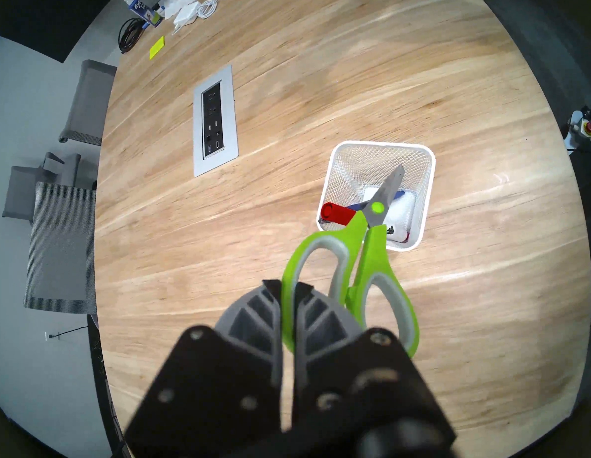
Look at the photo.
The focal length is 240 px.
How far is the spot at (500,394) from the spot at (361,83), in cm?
46.4
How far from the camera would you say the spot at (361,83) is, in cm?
35.7
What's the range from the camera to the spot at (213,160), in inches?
18.6
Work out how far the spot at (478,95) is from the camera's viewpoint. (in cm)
27.9
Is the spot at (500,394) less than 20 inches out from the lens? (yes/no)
yes
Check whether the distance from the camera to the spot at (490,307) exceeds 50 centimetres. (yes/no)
no
